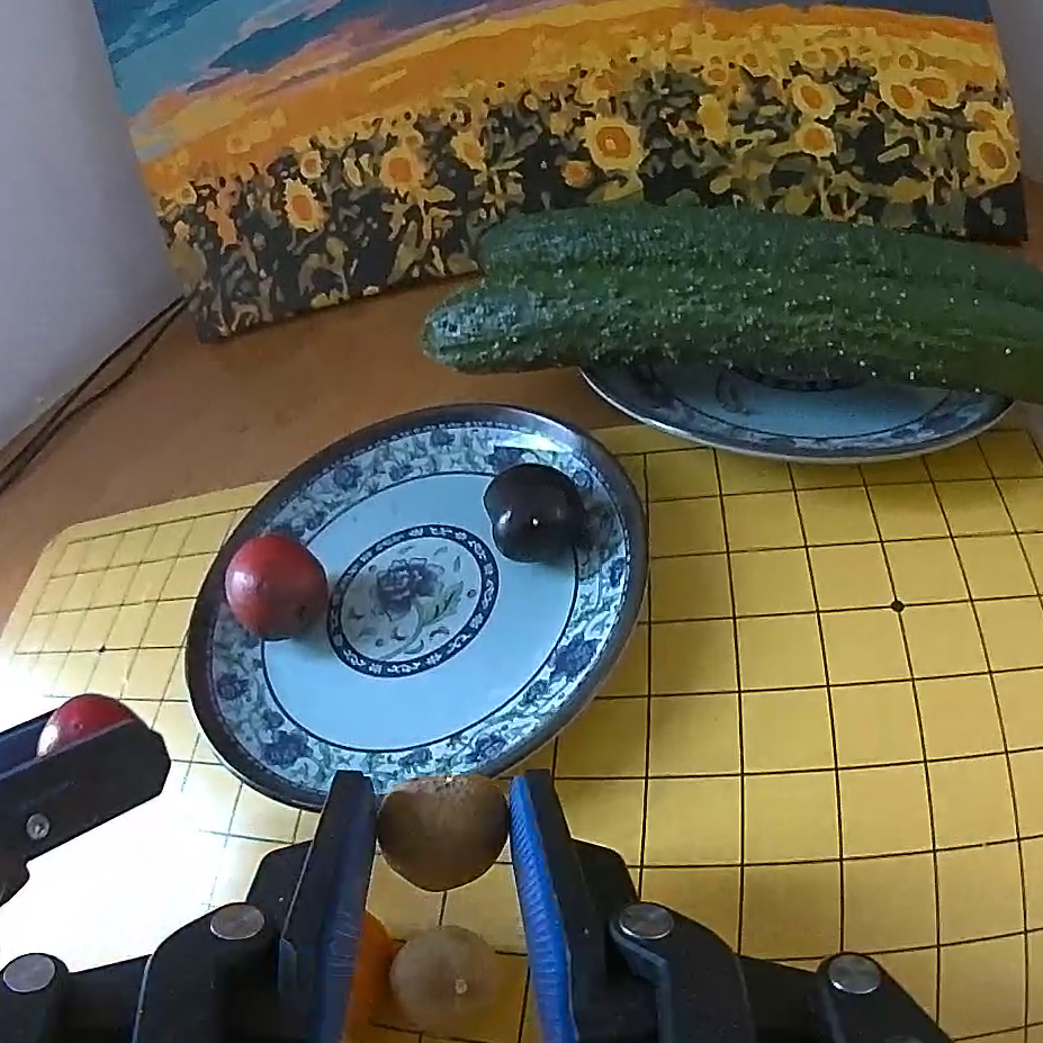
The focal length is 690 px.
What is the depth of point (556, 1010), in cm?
7.0
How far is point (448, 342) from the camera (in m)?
0.228
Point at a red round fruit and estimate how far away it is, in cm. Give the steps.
Position in the image: (272, 575)
Edges: (237, 549), (311, 624)
Span in the image = √((311 - 237)² + (624 - 549)²) = 105 px
Actual span ≈ 3.3 cm
Distance from the camera = focal length · actual span / span in the image = 690 · 3.3 / 105 = 21.7 cm
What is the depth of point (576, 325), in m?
0.201
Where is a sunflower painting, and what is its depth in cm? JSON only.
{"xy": [360, 57], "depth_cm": 27.2}
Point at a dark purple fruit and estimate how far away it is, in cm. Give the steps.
Position in the image: (535, 504)
Edges: (522, 463), (548, 559)
Span in the image = √((548 - 522)² + (559 - 463)²) = 99 px
Actual span ≈ 2.8 cm
Distance from the camera = focal length · actual span / span in the image = 690 · 2.8 / 99 = 19.5 cm
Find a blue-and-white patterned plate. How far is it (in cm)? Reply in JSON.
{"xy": [447, 656], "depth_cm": 19.5}
